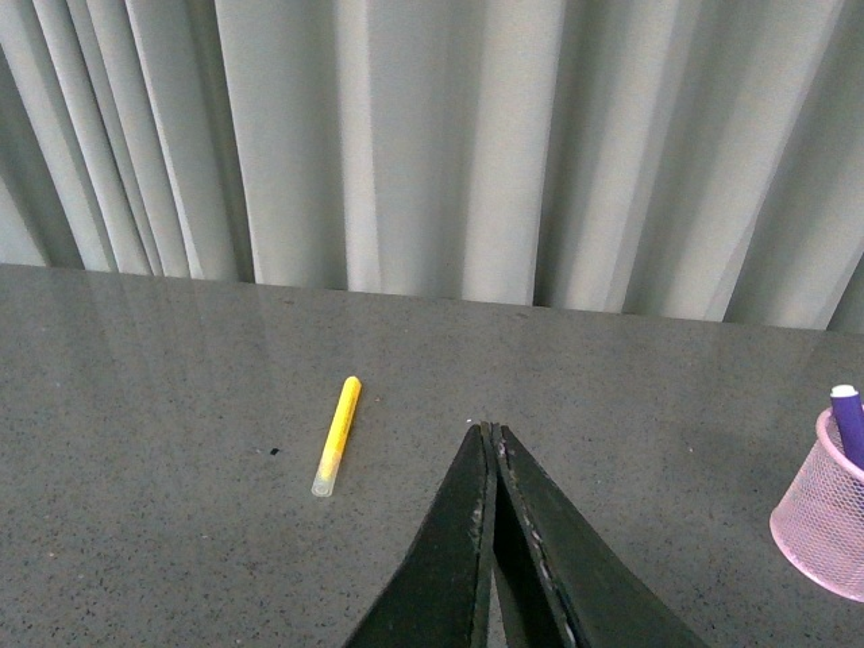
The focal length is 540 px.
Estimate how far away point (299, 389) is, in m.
0.508
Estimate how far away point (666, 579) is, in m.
0.351
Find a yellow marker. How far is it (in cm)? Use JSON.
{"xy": [321, 486], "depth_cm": 39.9}
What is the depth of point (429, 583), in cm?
6.2
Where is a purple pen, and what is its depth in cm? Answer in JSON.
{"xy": [847, 411], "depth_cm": 33.2}
